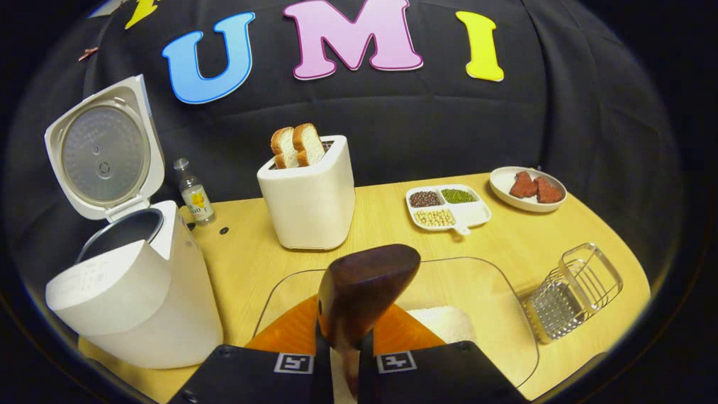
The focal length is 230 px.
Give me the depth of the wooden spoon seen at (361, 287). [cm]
Roughly 6.8 cm.
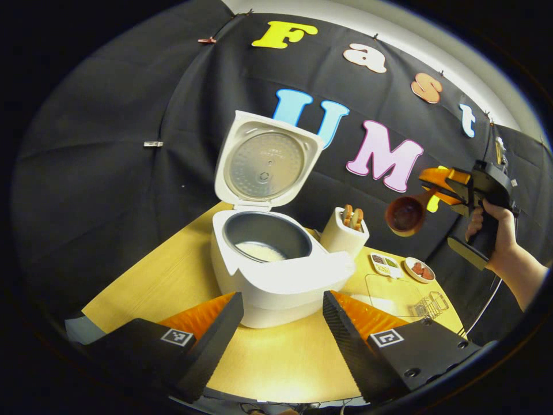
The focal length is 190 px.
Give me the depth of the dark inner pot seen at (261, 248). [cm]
Roughly 49.3 cm.
